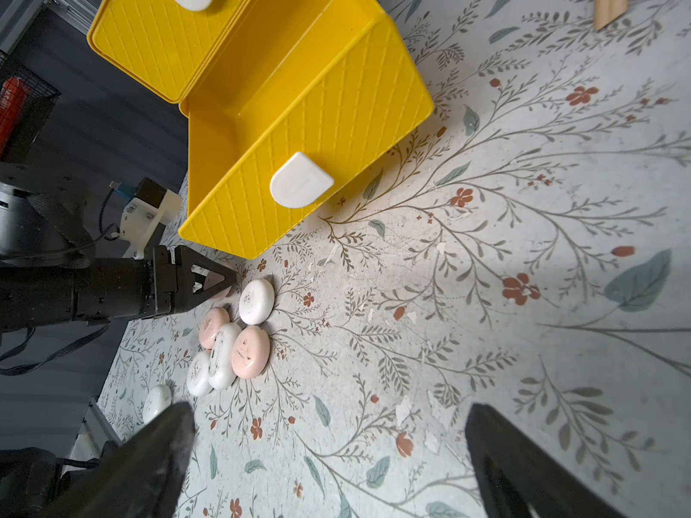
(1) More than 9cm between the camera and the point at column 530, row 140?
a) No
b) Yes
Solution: b)
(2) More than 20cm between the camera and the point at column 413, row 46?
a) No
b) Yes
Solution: b)
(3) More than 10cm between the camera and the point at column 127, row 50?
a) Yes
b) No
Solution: a)
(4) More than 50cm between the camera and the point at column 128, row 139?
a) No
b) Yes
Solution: b)
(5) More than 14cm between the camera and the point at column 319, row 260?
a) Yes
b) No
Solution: a)
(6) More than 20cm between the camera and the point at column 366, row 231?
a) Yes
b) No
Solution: a)
